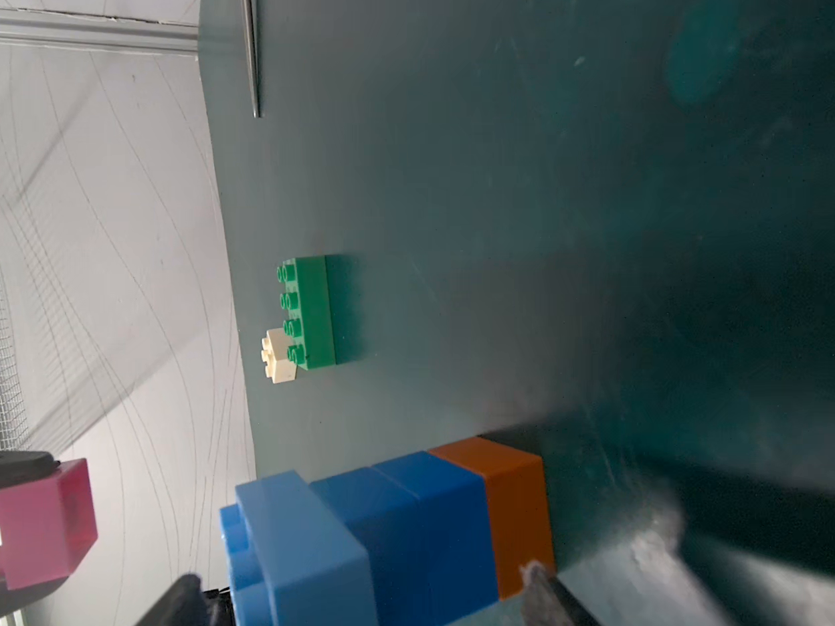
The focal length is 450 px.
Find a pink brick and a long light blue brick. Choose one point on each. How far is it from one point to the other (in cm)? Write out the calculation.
Pink brick: pixel (39, 526), depth ≈ 16.8 cm
Long light blue brick: pixel (319, 617), depth ≈ 8.0 cm
Gap across the image ≈ 11.3 cm
Depth gap = 16.8 - 8.0 = 8.8 cm
Total distance = sqrt(gap across the image^2 + depth gap^2) = sqrt(11.3^2 + 8.8^2) = 14.3 cm
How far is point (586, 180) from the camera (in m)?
0.10
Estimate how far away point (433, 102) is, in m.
0.15
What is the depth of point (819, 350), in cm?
6.7
